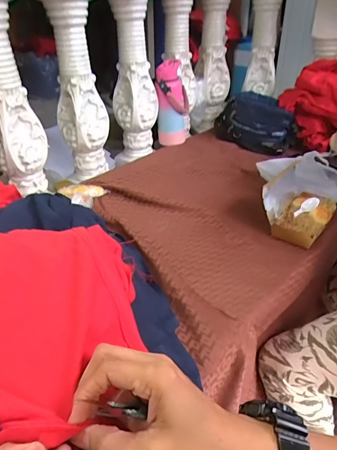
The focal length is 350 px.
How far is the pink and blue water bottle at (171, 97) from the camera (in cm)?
120.4
